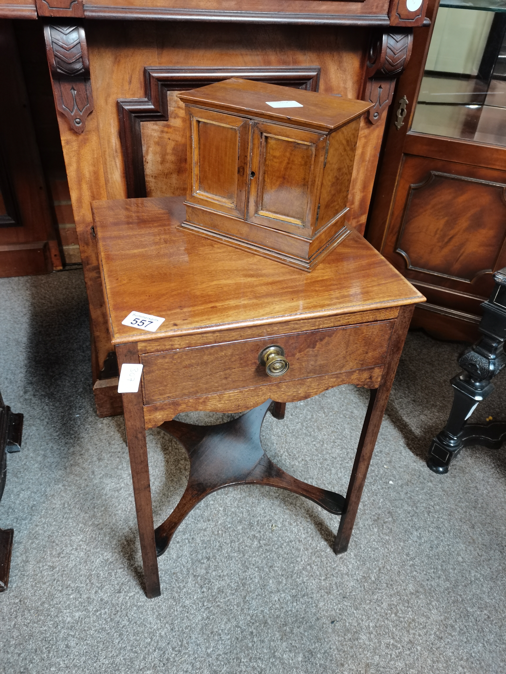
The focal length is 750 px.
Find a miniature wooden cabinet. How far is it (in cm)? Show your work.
Location: (270, 168)
Edge pixels: (220, 82), (322, 257)
Size in the image = sqrt((322 - 220)^2 + (257 - 82)^2) = 203 px
Actual size ≈ 31.3 cm
Depth = focal length * actual size / size in the image = 750 * 31.3 / 203 = 115.6 cm
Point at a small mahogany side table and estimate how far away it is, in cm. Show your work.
Location: (233, 351)
Edge pixels: (101, 267), (376, 432)
Size in the image = sqrt((376 - 101)^2 + (432 - 267)^2) = 321 px
Actual size ≈ 48.3 cm
Depth = focal length * actual size / size in the image = 750 * 48.3 / 321 = 112.9 cm
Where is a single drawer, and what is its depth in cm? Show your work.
Location: (247, 367)
Edge pixels: (144, 379), (389, 337)
Size in the image = sqrt((389 - 144)^2 + (379 - 337)^2) = 249 px
Actual size ≈ 36.5 cm
Depth = focal length * actual size / size in the image = 750 * 36.5 / 249 = 109.9 cm
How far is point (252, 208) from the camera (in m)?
1.169
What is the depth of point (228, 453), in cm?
153.5
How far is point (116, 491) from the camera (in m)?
1.553
